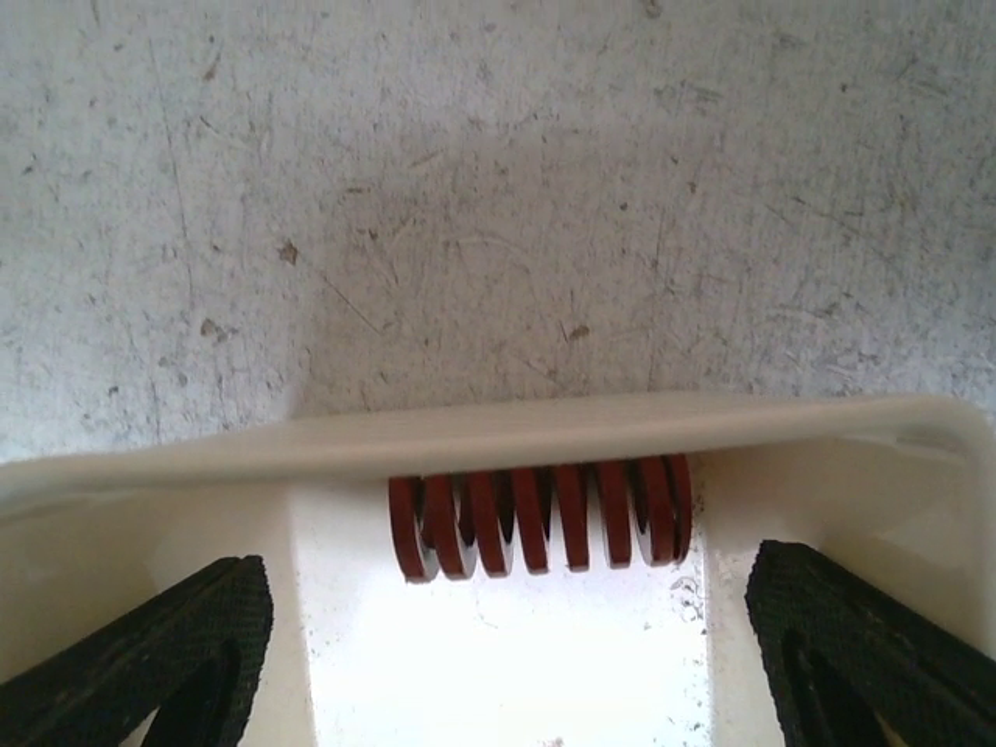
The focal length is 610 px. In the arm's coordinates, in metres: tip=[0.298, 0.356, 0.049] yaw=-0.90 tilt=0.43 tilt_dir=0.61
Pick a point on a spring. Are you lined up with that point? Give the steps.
Spring: pixel (452, 520)
Going straight down, the gripper lands at: (498, 555)
Offset right in the picture ≈ -0.008 m
Offset up in the picture ≈ 0.006 m
Picture right, in the arm's axes = (cos(yaw), sin(yaw)) = (cos(-0.90), sin(-0.90)) = (0.622, -0.783)
Picture up, in the arm's axes = (-sin(yaw), cos(yaw)) = (0.783, 0.622)
Move = offset right * picture right + offset up * picture up = -0.008 * (0.622, -0.783) + 0.006 * (0.783, 0.622) = (0.000, 0.010) m
Goal = tip + move = (0.298, 0.356) + (0.000, 0.010) = (0.298, 0.366) m
Distance to move = sqrt(0.000^2 + 0.010^2) = 0.010 m
Lined up (within 0.02 m)? 0.010 < 0.02, so yes
